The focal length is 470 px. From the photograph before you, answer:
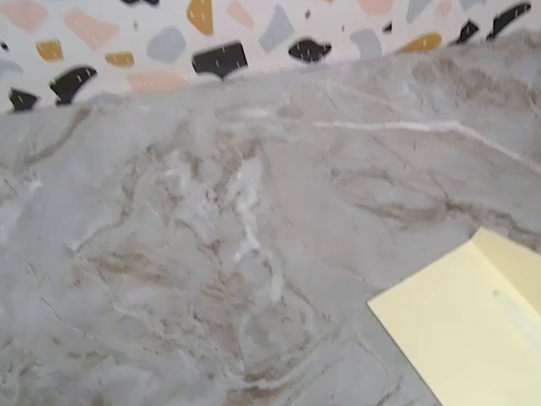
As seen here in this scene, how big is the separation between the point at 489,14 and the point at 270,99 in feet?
0.957

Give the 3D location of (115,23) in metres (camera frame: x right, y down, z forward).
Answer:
(-0.144, -0.152, 0.477)

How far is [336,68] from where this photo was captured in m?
0.526

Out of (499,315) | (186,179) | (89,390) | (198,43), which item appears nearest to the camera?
(89,390)

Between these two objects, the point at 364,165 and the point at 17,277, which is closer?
the point at 17,277

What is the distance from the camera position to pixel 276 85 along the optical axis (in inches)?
19.99

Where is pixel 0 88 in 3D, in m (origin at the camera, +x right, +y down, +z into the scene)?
(-0.260, -0.099, 0.489)

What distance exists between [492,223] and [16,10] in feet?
1.473

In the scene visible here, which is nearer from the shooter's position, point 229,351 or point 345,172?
point 229,351

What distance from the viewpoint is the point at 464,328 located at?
0.332 m

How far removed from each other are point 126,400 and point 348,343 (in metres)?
0.159

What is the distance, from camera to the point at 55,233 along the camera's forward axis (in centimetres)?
39.2

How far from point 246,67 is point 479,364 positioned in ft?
1.237

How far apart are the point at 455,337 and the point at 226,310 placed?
173 mm

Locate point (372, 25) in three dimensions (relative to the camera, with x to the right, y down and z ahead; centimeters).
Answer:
(11.6, -18.0, 54.7)

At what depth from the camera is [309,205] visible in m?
0.408

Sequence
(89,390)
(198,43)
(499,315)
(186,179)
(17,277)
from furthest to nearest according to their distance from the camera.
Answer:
1. (198,43)
2. (186,179)
3. (17,277)
4. (499,315)
5. (89,390)

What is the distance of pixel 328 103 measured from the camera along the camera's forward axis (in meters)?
0.489

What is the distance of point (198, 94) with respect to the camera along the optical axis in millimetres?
497

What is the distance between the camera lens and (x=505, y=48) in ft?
1.800

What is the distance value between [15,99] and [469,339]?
1.563 ft

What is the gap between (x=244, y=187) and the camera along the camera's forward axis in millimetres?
422

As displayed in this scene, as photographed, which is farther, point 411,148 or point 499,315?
point 411,148
